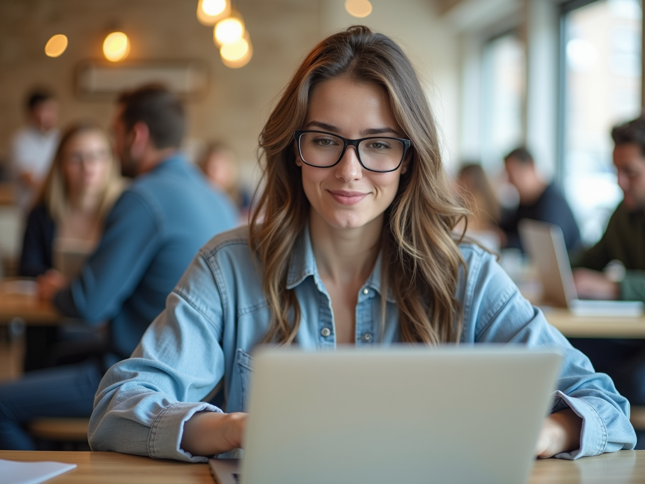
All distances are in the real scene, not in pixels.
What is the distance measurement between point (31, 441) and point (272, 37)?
6.49 meters

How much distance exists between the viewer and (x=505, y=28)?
6.90 metres

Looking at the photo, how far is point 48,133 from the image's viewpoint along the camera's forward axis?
6.91 m

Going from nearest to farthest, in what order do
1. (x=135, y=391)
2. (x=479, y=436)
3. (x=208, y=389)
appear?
(x=479, y=436) < (x=135, y=391) < (x=208, y=389)

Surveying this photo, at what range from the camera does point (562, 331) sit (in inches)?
86.0

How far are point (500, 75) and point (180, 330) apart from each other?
6.73 m

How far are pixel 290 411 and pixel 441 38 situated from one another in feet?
24.6

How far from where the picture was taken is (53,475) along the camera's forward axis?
880mm

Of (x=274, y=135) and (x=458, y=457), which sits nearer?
(x=458, y=457)

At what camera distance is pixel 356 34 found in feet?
4.39

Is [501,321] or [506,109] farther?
[506,109]

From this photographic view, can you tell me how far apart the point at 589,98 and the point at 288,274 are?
482cm

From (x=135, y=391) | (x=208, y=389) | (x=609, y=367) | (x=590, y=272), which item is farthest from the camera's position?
(x=590, y=272)

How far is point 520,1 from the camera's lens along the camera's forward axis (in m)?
5.98

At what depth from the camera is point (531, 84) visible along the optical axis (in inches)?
227

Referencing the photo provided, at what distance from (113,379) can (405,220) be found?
2.03 feet

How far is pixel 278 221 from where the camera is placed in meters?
1.35

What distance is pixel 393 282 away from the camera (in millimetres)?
1365

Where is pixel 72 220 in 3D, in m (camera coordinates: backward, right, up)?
(-3.31, -1.21, 0.11)

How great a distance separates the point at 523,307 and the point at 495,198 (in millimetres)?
4136

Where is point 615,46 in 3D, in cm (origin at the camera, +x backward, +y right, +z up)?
(-495, 212, 141)

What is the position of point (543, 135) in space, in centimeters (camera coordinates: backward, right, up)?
(-584, 189, 91)

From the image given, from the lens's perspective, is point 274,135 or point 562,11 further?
point 562,11
